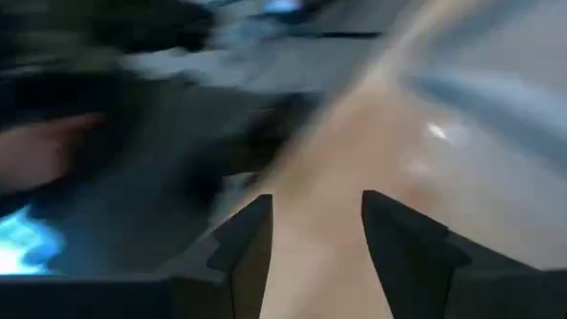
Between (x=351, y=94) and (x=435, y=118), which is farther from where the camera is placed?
(x=351, y=94)

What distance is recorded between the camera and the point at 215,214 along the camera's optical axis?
0.266 m

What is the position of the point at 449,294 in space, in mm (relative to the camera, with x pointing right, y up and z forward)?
(32, -26, 58)

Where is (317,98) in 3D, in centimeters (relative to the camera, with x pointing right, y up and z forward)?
(3.5, 6.2, 31.2)

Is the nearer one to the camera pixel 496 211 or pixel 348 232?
pixel 496 211

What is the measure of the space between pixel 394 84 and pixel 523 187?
140 millimetres

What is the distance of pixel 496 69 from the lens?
0.230 m

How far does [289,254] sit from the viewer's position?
0.206 meters

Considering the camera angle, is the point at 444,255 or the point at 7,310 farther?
the point at 444,255

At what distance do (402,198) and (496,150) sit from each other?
6.5 centimetres

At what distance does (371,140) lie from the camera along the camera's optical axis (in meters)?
0.241

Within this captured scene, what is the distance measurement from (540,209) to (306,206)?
0.136 m

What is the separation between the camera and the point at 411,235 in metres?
0.072

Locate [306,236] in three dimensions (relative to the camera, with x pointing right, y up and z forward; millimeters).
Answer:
(16, -52, 209)

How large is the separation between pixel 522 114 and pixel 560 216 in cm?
7.7

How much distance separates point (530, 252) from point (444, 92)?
0.449 feet

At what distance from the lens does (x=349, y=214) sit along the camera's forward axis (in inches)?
8.09

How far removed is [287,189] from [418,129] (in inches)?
4.32

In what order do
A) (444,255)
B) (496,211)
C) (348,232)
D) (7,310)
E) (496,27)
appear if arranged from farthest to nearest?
(496,27) > (348,232) > (496,211) > (444,255) > (7,310)

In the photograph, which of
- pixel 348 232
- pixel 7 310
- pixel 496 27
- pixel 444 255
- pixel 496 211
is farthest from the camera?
pixel 496 27

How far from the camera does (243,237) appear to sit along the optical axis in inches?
2.79

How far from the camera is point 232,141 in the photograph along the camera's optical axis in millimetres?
267

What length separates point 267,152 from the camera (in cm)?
27.1
